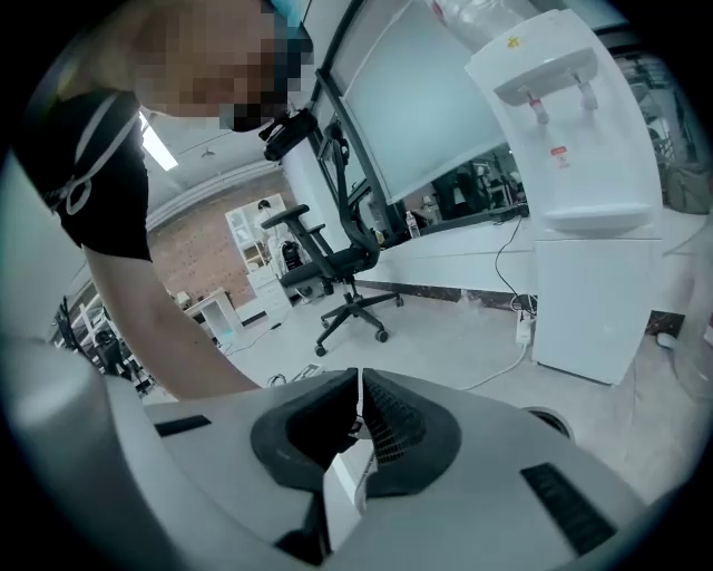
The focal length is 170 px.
which is nearer, pixel x=320, y=292 or pixel x=364, y=351
Answer:
Pixel x=364, y=351 is nearer the lens.
which is nearer, pixel x=370, y=161 or pixel x=264, y=250
Answer:
Pixel x=370, y=161 is nearer the lens.
which is nearer, pixel x=399, y=218 or pixel x=242, y=202
Answer:
Pixel x=399, y=218 is nearer the lens.
What's the z-distance of pixel x=466, y=298 from the camera?
Answer:
It's roughly 0.79 metres from the lens.
If you measured straight from pixel x=466, y=298 to pixel x=399, y=218 with a ruler, what would you get?
Answer:
It comes to 1.05 metres.
What distance separates pixel x=320, y=292 from pixel x=370, y=161?
Answer:
It comes to 1.70 metres.
